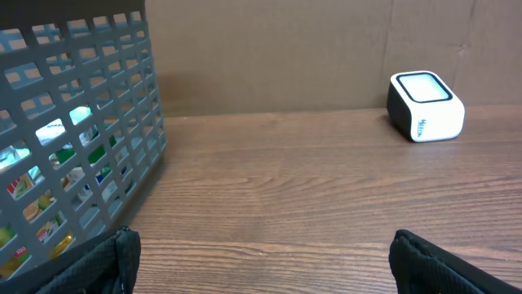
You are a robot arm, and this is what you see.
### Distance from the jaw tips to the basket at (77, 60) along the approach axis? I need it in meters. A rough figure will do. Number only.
0.17

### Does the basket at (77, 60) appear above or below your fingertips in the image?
above

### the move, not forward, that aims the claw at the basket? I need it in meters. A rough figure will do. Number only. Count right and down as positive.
-0.16, -0.04

